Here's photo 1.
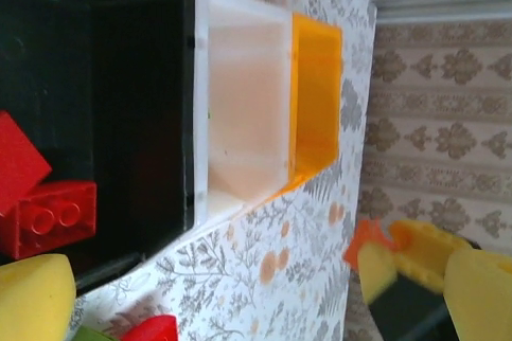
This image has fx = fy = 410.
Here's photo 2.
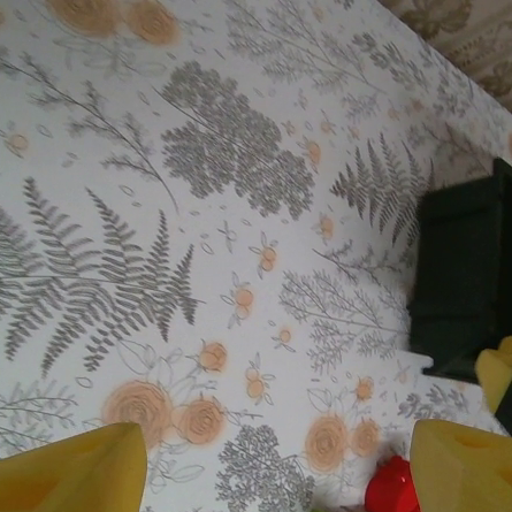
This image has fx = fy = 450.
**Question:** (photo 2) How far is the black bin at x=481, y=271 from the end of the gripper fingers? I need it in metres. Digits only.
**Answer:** 0.300

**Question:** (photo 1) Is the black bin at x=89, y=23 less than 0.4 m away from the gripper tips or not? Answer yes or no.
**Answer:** yes

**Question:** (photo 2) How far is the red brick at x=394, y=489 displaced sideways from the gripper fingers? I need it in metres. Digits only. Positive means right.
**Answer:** 0.089

